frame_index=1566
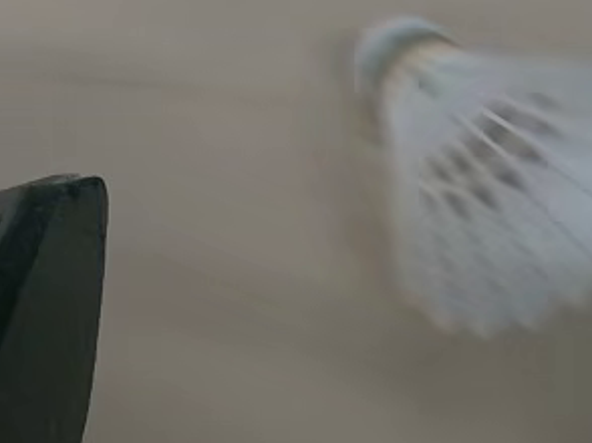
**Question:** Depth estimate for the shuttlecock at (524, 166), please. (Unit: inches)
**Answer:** approx. 6.9 inches

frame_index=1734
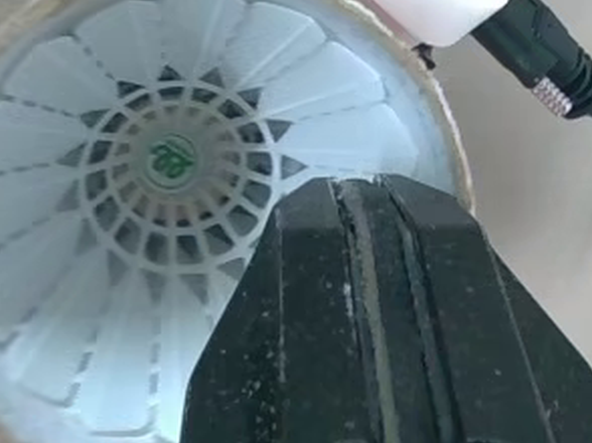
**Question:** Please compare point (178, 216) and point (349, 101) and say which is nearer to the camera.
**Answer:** point (349, 101)

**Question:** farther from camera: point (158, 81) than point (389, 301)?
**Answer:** yep

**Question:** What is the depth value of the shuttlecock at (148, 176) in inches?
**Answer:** approx. 5.2 inches

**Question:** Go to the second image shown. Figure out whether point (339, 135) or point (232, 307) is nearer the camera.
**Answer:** point (232, 307)

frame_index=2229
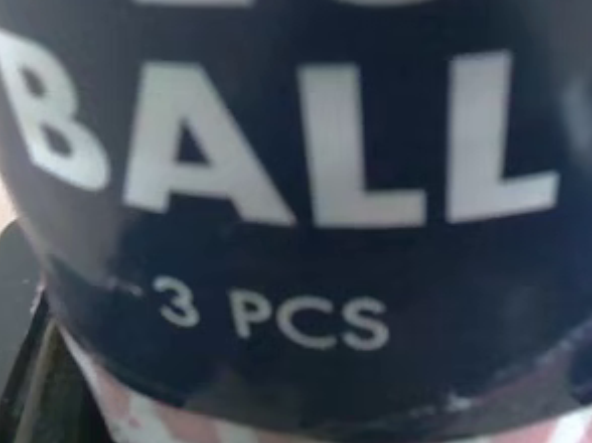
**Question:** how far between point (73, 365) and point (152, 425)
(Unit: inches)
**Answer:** approx. 0.4 inches

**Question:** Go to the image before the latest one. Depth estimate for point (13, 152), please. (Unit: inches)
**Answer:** approx. 4.2 inches

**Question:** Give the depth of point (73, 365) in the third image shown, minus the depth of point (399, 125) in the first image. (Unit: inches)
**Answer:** -4.7 inches

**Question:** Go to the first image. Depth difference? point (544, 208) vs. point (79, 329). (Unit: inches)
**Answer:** approx. 3.3 inches

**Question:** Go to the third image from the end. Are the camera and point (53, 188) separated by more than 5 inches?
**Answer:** nope

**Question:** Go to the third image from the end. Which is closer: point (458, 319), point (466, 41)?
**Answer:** point (458, 319)

